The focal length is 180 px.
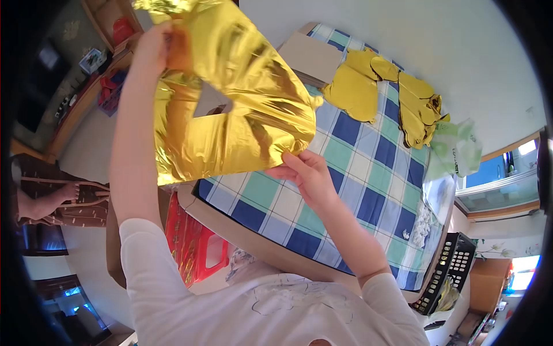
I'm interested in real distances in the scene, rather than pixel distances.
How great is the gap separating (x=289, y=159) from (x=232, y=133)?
98 millimetres

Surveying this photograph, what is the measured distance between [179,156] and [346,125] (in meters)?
0.43

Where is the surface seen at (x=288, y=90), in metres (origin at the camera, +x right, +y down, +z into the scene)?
(0.010, -0.114, 0.233)

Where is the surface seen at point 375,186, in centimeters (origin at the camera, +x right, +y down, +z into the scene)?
(26.6, 4.2, 44.8)

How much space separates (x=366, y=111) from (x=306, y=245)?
0.43 metres

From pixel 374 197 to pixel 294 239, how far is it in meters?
0.25

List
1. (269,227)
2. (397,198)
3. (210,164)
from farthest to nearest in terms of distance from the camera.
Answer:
1. (397,198)
2. (269,227)
3. (210,164)

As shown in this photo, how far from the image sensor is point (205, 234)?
68.8 centimetres

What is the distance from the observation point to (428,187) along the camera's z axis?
44.5 centimetres

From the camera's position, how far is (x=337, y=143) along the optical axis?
1.509ft

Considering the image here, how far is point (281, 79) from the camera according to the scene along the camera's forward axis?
0.741 ft

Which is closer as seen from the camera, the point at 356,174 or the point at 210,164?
the point at 210,164

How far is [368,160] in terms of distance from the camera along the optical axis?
462mm

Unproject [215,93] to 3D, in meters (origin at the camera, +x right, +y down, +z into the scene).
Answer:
(-0.098, -0.116, 0.234)

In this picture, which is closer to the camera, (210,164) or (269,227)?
(210,164)

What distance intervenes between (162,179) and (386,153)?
58.6 cm

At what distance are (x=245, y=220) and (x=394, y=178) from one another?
0.44 meters

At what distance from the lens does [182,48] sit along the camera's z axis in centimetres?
19.5

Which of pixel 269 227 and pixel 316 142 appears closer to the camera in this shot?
pixel 269 227

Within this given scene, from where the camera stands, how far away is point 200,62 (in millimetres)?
210

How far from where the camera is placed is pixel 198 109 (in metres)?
0.24

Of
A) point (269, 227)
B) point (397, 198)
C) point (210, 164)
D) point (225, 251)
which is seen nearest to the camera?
point (210, 164)

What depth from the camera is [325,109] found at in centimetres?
47.9
